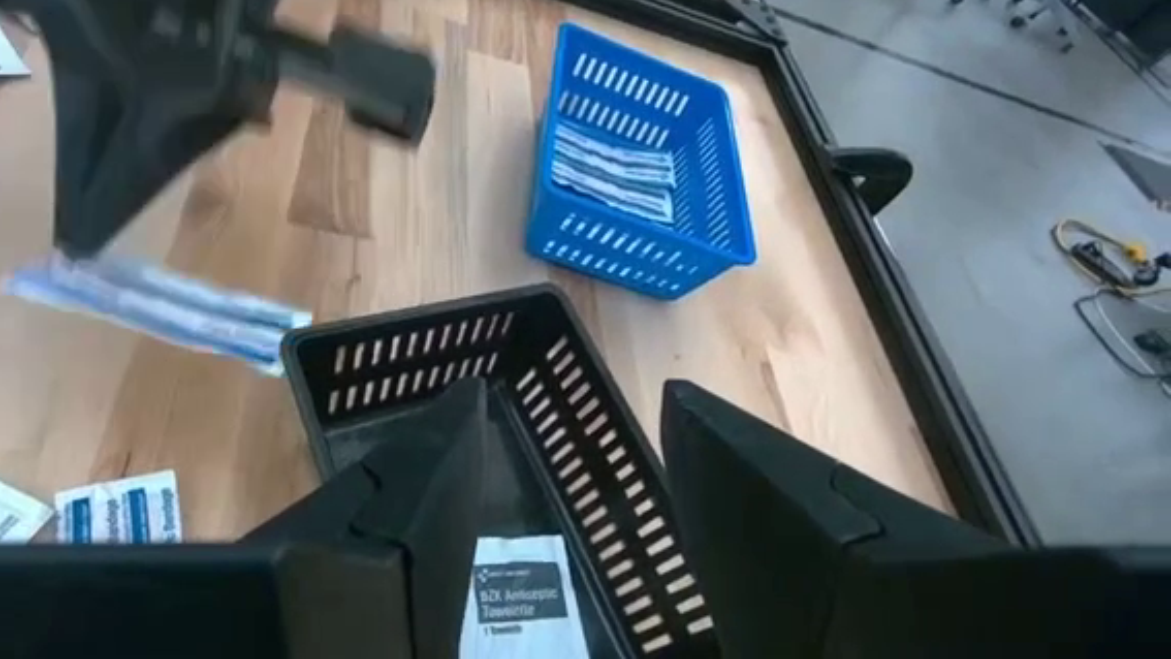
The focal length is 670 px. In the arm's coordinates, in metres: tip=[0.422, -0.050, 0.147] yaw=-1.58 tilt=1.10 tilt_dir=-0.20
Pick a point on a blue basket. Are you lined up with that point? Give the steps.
Blue basket: at (639, 162)
Spot straight below the gripper: (374, 634)
Gap right in the picture ≈ 0.126 m
Gap up in the picture ≈ 0.280 m
Picture right, in the arm's axes = (cos(yaw), sin(yaw)) = (cos(-1.58), sin(-1.58)) = (-0.009, -1.000)
Picture up, in the arm's axes = (-sin(yaw), cos(yaw)) = (1.000, -0.009)
Move = gap right · picture right + gap up · picture up = 0.126 · (-0.009, -1.000) + 0.280 · (1.000, -0.009) = (0.279, -0.129) m
Goal = tip + move = (0.422, -0.050) + (0.279, -0.129) = (0.701, -0.179) m
Length of the move = √(0.279² + (-0.129)²) = 0.307 m
Lined up (within 0.02 m)? 0.307 ≥ 0.02, so no
